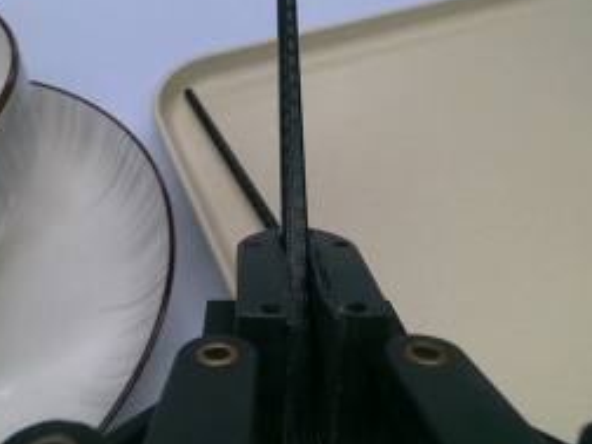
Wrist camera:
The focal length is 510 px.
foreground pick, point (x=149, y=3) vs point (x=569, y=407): Point (x=569, y=407).
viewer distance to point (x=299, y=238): 9.9 cm.
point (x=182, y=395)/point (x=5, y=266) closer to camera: Point (x=182, y=395).
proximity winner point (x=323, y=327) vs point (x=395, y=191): Point (x=323, y=327).
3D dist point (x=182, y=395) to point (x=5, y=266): 13.8 cm.
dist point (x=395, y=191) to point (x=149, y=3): 18.3 cm.
